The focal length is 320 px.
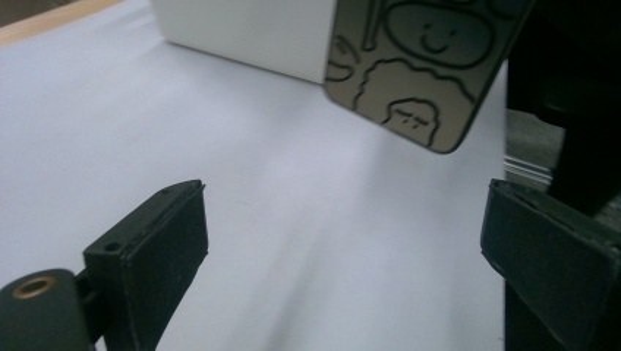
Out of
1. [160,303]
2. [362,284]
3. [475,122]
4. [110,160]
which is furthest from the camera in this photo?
[475,122]

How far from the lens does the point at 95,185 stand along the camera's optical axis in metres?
0.221

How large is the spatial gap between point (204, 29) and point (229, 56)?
34mm

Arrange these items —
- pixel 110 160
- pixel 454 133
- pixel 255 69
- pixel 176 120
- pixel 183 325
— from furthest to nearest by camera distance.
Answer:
pixel 255 69 > pixel 176 120 > pixel 110 160 > pixel 183 325 > pixel 454 133

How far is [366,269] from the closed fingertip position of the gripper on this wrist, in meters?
0.095

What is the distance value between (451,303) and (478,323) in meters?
0.016

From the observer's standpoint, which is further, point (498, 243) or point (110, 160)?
point (110, 160)

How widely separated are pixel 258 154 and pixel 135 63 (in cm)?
19.0

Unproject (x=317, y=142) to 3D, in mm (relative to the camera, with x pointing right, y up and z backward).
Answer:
(5, 28, -265)

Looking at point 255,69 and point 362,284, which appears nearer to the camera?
point 362,284

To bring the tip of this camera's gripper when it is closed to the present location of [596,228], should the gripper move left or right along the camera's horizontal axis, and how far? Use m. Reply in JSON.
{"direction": "right", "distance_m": 0.046}

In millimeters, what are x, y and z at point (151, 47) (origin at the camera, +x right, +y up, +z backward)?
(-179, 144, -354)

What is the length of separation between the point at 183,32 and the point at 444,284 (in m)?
0.332

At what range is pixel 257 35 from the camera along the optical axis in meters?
0.300

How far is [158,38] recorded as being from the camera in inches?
14.51

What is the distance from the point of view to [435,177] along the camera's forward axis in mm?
247

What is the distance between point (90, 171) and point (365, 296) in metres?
0.210

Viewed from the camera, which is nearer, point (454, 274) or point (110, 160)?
point (454, 274)

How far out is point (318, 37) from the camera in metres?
0.280

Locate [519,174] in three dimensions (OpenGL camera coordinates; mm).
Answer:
(761, 4, -1154)

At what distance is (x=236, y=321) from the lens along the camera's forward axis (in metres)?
0.167

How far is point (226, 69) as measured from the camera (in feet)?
1.088

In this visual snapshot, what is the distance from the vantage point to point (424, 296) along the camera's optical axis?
0.598 ft

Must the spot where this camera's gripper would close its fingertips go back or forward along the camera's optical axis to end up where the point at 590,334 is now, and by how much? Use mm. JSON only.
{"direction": "back", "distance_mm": 57}

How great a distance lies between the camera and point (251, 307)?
0.172 meters

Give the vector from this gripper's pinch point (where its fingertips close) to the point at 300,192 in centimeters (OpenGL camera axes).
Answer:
(-1.7, -0.4, -11.5)

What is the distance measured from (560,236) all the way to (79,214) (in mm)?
246
